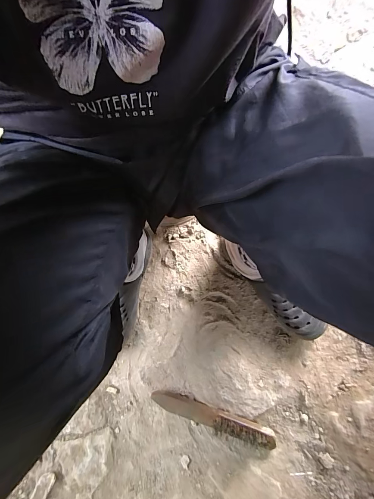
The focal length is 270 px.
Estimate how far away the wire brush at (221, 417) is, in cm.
49.8
